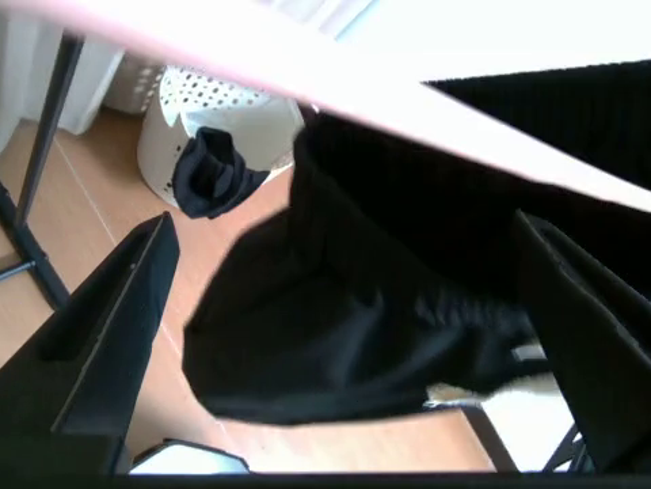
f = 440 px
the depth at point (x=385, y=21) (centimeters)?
132.8 cm.
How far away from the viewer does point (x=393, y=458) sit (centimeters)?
131.7 cm.
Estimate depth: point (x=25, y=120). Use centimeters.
102.7 cm.
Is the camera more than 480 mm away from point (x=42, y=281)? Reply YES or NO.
YES.
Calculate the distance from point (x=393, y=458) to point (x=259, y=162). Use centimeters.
95.5 cm.
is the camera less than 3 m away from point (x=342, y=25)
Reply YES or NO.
YES.
